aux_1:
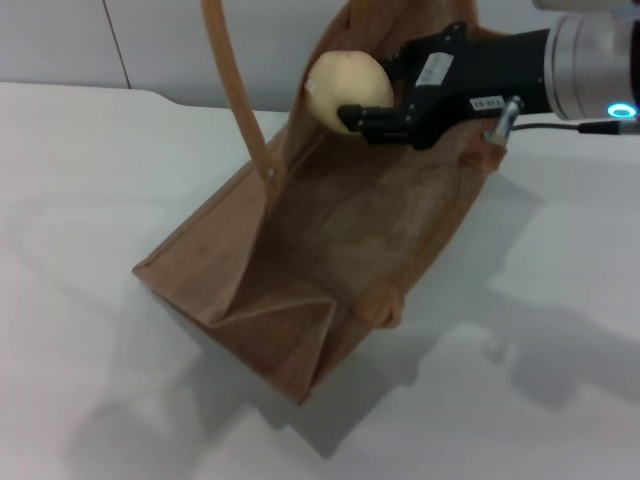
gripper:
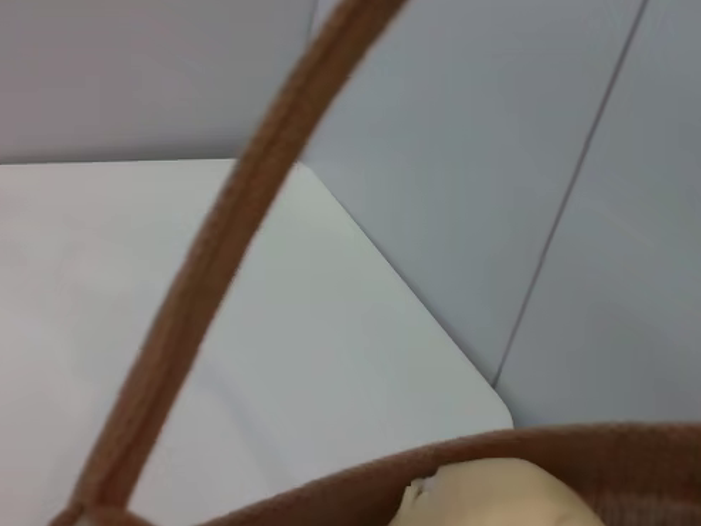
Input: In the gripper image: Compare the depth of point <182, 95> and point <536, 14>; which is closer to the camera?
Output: Point <536, 14> sits closer.
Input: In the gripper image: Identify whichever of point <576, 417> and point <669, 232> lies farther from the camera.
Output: Farther: point <576, 417>
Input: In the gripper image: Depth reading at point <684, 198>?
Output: It's 0.477 m away.
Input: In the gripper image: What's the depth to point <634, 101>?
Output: It's roughly 0.501 m from the lens.
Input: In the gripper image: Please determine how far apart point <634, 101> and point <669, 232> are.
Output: 0.078 m
